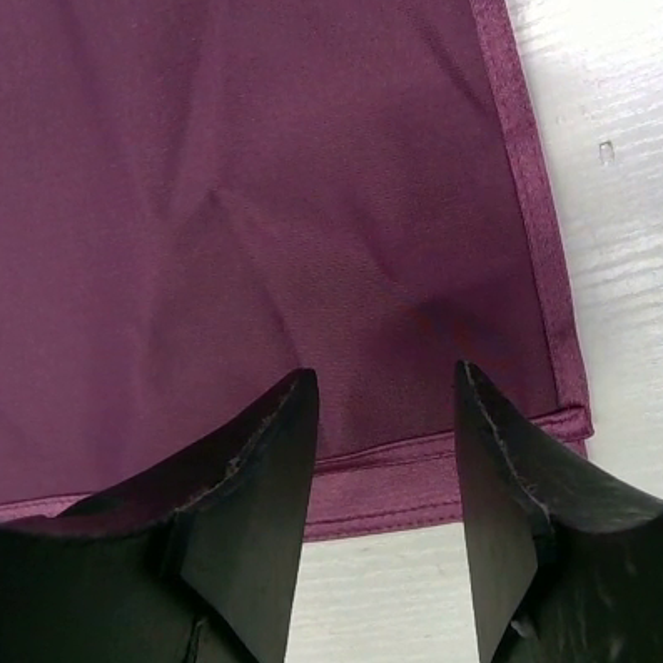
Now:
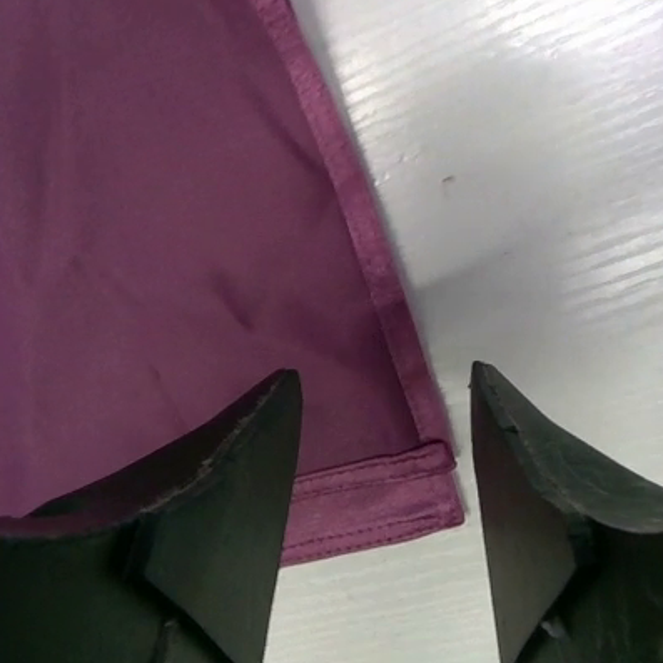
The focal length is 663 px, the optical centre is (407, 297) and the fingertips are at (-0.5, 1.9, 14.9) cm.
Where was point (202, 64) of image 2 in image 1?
out of view
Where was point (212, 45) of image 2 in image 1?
out of view
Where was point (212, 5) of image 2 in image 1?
out of view
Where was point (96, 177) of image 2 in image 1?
[245, 107]
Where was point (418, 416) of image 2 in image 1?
[561, 379]
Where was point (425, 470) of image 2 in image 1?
[559, 436]
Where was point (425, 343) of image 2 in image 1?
[575, 304]
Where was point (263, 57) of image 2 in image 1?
out of view
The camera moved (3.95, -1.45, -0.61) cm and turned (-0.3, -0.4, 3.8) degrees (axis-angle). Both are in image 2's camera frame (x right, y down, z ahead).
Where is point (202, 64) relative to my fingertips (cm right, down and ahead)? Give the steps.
In image 1: out of view, so can't triangulate
Depth ≈ 16.1 cm
Right of the camera = (x - centre x) × depth / focal length = (202 - 407) × 16.1 / 663 = -5.0 cm
Down from the camera = (y - centre y) × depth / focal length = (64 - 297) × 16.1 / 663 = -5.7 cm
Offset = (right, down, depth) - fingertips = (-5.0, -5.7, 16.1) - (-0.5, 1.9, 14.9) = (-4.5, -7.6, 1.2) cm
Would the fingertips close on that exact spot? no
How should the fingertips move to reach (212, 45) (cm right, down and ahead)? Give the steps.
In image 1: out of view, so can't triangulate
Depth ≈ 15.9 cm
Right of the camera = (x - centre x) × depth / focal length = (212 - 407) × 15.9 / 663 = -4.7 cm
Down from the camera = (y - centre y) × depth / focal length = (45 - 297) × 15.9 / 663 = -6.0 cm
Offset = (right, down, depth) - fingertips = (-4.7, -6.0, 15.9) - (-0.5, 1.9, 14.9) = (-4.2, -7.9, 1.0) cm
Would the fingertips close on that exact spot? no
